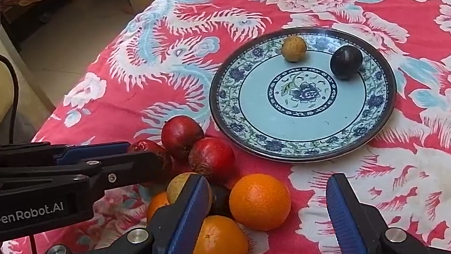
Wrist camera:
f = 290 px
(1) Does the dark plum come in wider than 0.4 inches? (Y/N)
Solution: Y
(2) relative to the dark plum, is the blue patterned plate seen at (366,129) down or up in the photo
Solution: Down
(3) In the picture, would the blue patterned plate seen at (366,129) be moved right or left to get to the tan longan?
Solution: Left
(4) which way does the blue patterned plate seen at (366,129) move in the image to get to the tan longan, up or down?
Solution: Up
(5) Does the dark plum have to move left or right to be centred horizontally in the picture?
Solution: Left
